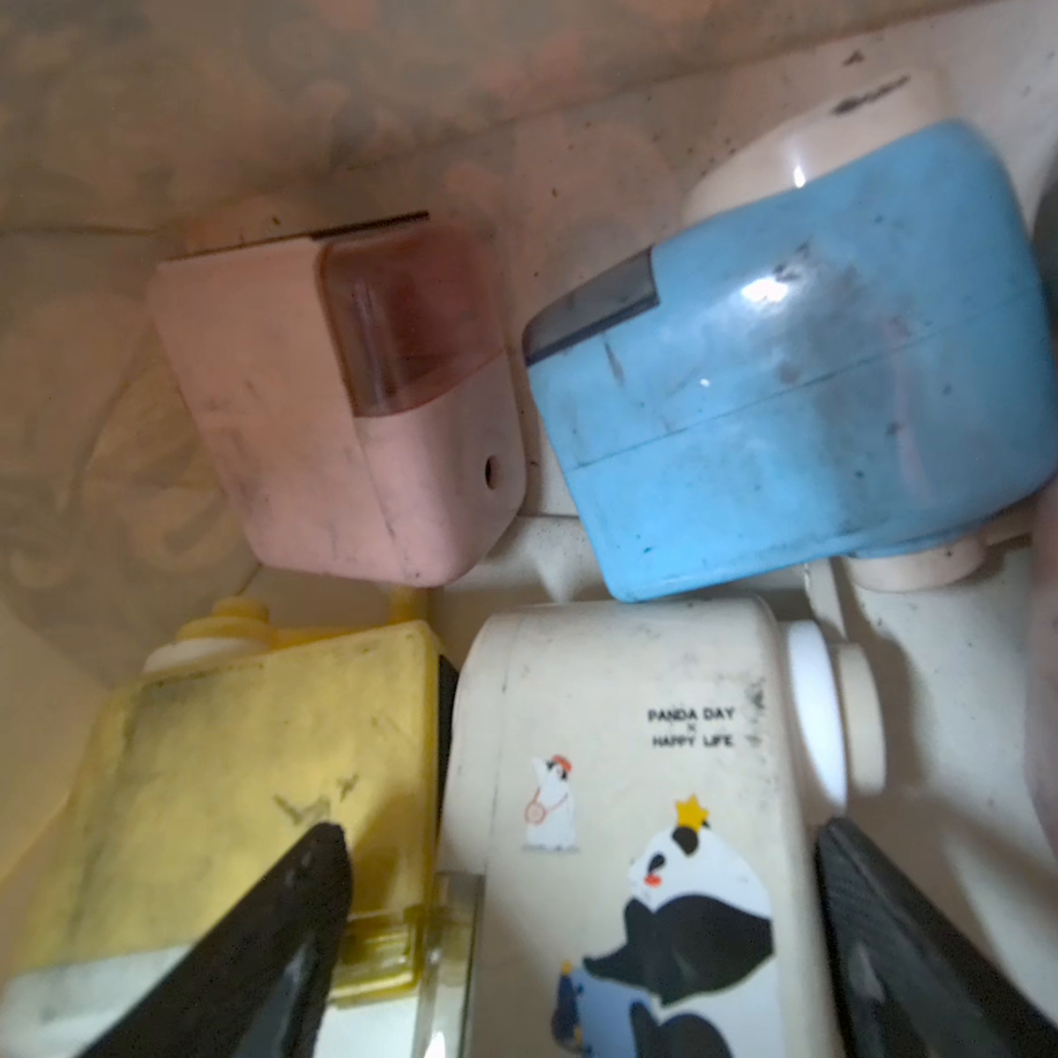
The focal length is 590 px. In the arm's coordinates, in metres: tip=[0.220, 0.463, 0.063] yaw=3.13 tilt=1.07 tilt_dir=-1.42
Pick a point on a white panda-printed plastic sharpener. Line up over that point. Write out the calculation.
White panda-printed plastic sharpener: pixel (635, 733)
Going straight down, the gripper lands at: (588, 856)
Offset right in the image ≈ 0.009 m
Offset up in the image ≈ 0.016 m
Image right, in the arm's axes = (cos(yaw), sin(yaw)) = (cos(3.13), sin(3.13)) = (-1.000, 0.012)
Image up, in the arm's axes = (-sin(yaw), cos(yaw)) = (-0.012, -1.000)
Move = offset right × image right + offset up × image up = 0.009 × (-1.000, 0.012) + 0.016 × (-0.012, -1.000) = (-0.009, -0.016) m
Target = tip + move = (0.220, 0.463) + (-0.009, -0.016) = (0.211, 0.447) m
Distance to move = √((-0.009)² + (-0.016)²) = 0.018 m
Lined up to begin with (within 0.02 m)? 0.018 < 0.02, so yes
